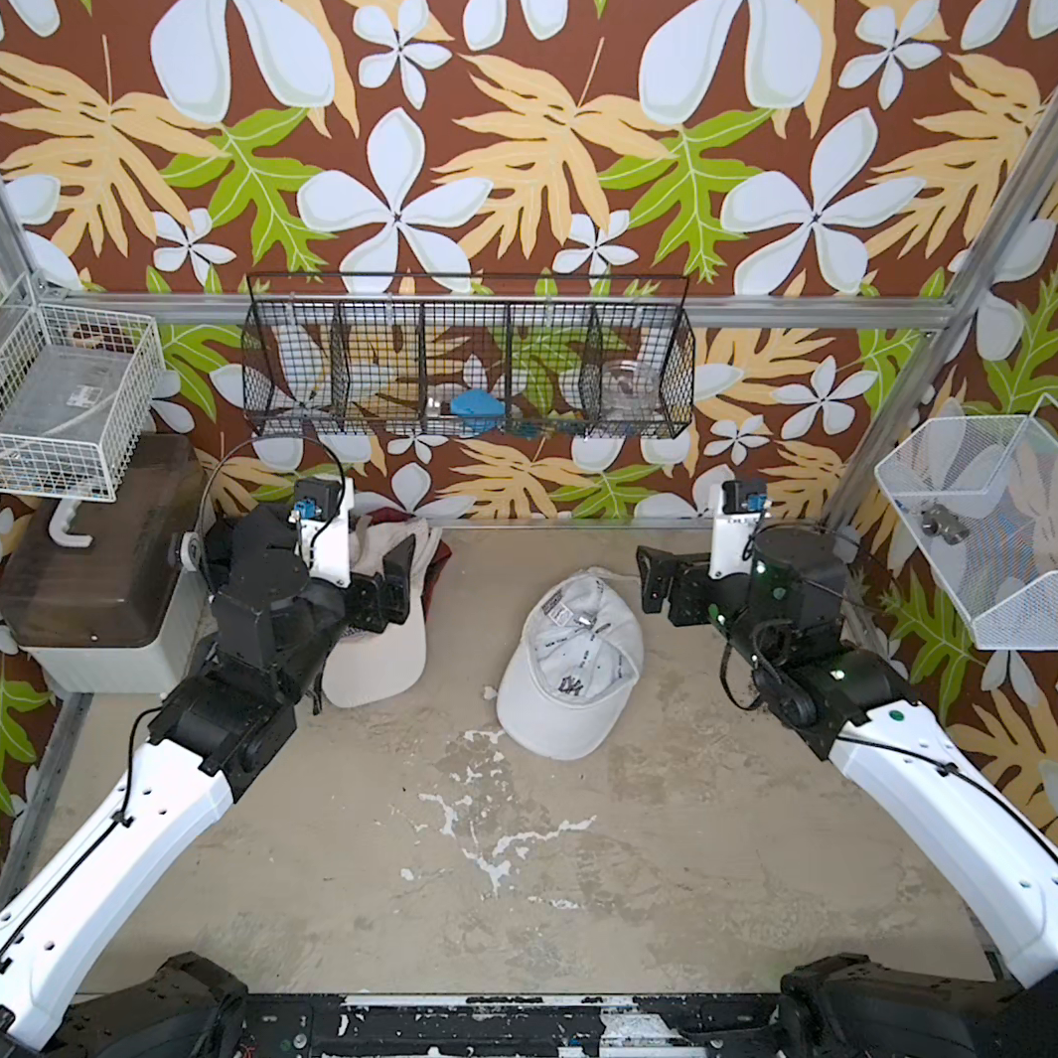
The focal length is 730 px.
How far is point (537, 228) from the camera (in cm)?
88.7
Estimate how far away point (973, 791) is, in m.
0.479
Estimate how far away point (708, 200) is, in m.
0.859
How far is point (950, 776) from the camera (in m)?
0.486
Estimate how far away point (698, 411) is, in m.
1.105
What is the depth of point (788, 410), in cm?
110.4
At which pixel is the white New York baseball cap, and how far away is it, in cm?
(575, 668), 104.3 cm
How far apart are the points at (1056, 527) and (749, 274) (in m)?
0.459
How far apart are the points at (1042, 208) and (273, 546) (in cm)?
95.2
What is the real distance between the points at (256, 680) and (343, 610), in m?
0.108
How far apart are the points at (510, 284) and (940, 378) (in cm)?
61.6
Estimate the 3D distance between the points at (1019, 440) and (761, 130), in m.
0.466
